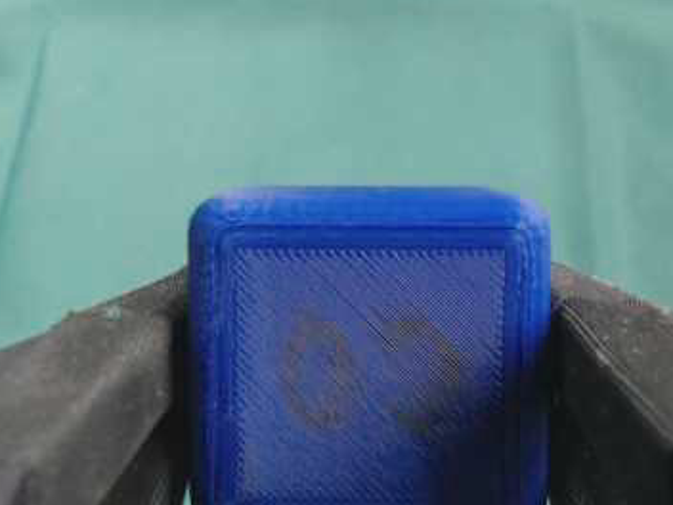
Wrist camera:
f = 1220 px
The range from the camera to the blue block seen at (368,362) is 15 cm.
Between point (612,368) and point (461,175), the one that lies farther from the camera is point (461,175).
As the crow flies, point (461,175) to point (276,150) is 8 cm.
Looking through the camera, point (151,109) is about 52 cm away.
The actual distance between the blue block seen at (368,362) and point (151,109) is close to 39 cm.
